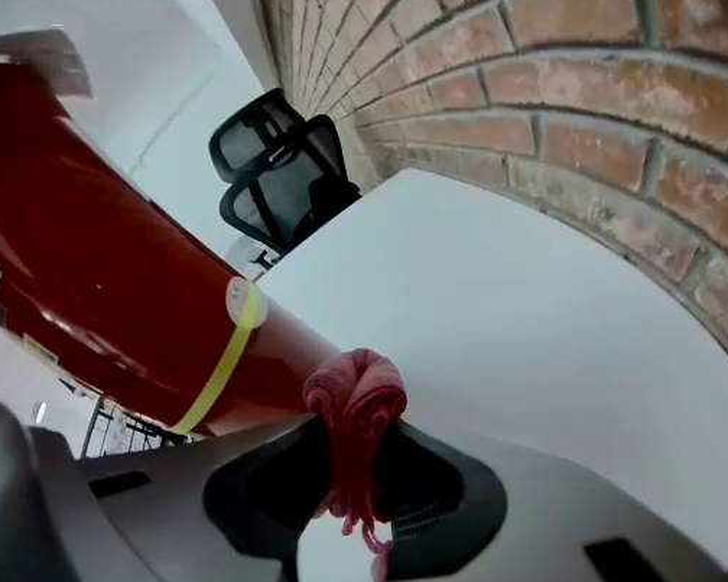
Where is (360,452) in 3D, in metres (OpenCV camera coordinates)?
(-0.001, 0.074, 0.085)

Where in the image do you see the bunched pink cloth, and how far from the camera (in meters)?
(356, 402), 0.090 meters

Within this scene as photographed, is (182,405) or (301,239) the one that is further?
(301,239)

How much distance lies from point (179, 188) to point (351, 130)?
2284 mm

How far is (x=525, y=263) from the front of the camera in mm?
209

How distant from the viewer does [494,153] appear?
0.253 meters

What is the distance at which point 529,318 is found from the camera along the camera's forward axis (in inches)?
6.82

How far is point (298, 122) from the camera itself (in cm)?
62.8

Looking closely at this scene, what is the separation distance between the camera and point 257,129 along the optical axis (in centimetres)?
52.2

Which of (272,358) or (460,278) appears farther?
(460,278)

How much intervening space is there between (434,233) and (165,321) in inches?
12.86

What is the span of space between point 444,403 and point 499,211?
265mm

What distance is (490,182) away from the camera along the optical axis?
30.3 cm

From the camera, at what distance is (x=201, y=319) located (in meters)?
0.098

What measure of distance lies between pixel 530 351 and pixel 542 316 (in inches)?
1.43

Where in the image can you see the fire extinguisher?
(119,273)

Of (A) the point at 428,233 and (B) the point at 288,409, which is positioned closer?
(B) the point at 288,409

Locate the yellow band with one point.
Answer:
[233,347]

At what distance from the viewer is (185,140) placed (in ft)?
5.445

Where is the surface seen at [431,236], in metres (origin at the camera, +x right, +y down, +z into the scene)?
(0.100, -0.083, 0.319)
